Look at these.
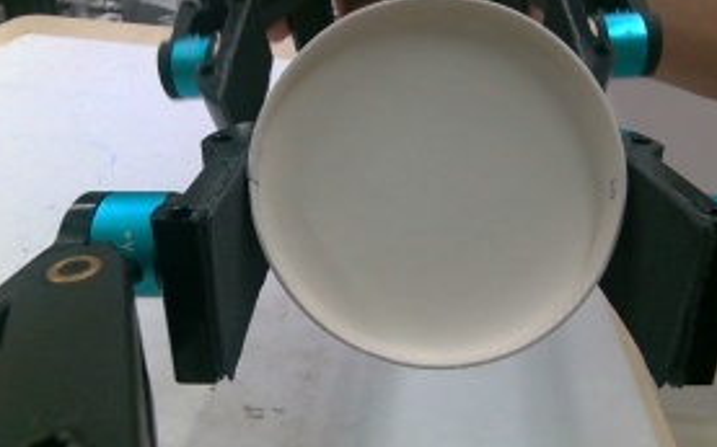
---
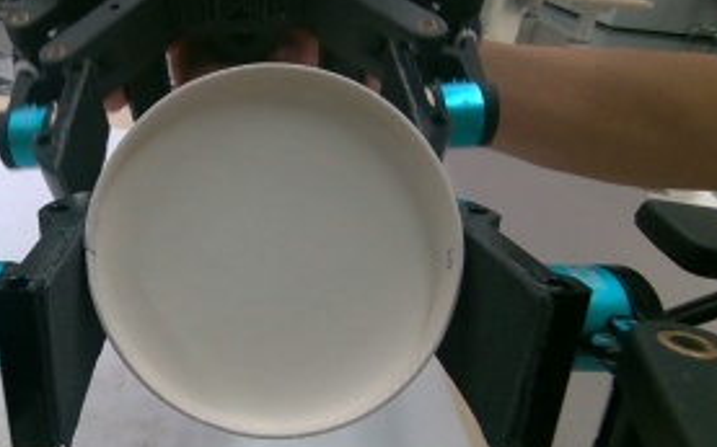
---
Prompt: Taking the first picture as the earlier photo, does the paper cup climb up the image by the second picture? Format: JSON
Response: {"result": "no"}

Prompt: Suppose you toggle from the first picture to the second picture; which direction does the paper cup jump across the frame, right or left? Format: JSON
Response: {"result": "left"}

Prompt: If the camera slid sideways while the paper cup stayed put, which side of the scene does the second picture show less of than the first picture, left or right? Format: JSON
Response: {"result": "left"}

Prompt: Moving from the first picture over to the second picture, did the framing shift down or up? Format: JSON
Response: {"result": "up"}

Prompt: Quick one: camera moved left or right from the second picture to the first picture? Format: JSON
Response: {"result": "left"}

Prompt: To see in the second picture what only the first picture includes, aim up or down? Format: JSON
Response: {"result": "down"}

